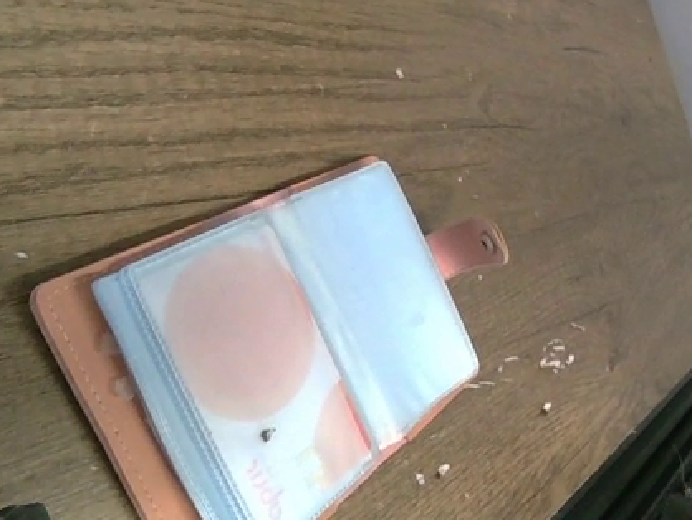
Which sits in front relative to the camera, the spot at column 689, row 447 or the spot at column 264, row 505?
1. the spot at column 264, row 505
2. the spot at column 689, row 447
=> 1
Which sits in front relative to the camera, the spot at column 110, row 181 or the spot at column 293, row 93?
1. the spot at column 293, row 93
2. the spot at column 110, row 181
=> 2
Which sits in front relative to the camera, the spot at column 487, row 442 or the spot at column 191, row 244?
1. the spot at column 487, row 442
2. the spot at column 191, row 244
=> 2
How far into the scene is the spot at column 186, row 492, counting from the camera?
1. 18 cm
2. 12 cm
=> 1
